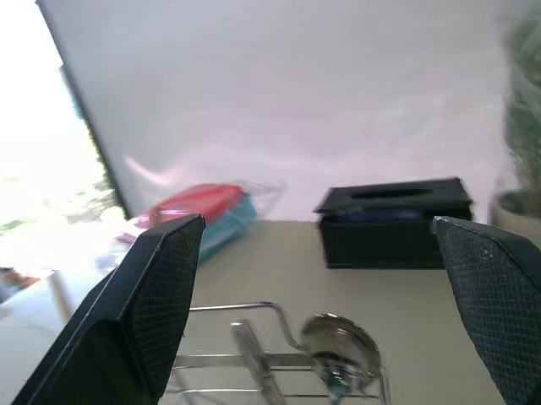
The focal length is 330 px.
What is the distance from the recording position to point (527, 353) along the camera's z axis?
0.07m

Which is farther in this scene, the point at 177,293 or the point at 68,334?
the point at 177,293

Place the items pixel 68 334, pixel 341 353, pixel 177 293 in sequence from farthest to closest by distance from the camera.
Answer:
1. pixel 341 353
2. pixel 177 293
3. pixel 68 334

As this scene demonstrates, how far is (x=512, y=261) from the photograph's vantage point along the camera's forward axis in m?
0.07

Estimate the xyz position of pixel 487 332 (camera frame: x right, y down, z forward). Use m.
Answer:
(0.050, 0.029, 0.074)

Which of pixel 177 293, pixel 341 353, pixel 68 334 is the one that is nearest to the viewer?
pixel 68 334

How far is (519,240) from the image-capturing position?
0.07 m

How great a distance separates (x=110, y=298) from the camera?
0.06 meters

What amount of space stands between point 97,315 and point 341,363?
16.9 centimetres

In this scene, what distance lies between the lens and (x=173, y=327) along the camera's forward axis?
0.243 feet

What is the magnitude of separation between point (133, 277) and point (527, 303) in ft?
0.25

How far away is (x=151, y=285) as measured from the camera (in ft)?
0.21

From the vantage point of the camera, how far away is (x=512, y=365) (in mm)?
66

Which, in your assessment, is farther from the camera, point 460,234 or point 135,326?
point 460,234

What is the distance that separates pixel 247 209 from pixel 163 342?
626 mm

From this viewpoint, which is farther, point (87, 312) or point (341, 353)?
point (341, 353)

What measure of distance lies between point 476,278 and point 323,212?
414 mm

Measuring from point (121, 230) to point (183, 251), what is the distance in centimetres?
62.3

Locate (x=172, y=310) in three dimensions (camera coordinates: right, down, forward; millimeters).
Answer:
(-21, 24, 74)

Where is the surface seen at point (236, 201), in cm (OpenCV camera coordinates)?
(-6.3, -0.2, 67.8)

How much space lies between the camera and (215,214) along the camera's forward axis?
636 millimetres

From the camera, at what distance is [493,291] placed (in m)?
0.07

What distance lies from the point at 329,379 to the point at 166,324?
6.06 inches
